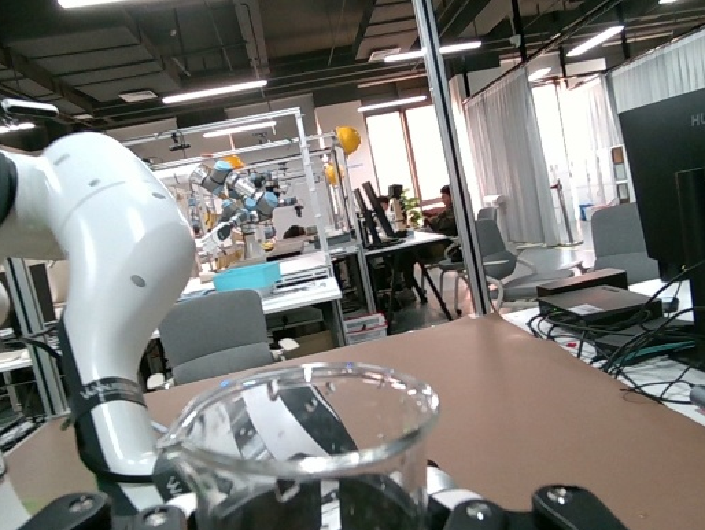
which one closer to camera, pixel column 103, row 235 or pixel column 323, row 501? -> Pixel column 323, row 501.
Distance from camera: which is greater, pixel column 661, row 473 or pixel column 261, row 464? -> Pixel column 661, row 473.
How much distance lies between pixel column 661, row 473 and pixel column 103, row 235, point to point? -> ~64.6 centimeters.
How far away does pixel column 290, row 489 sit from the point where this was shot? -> ~9.8 centimeters.
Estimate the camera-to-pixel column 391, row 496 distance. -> ~10.3 centimeters.
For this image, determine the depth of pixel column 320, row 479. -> ~9.8 centimeters.
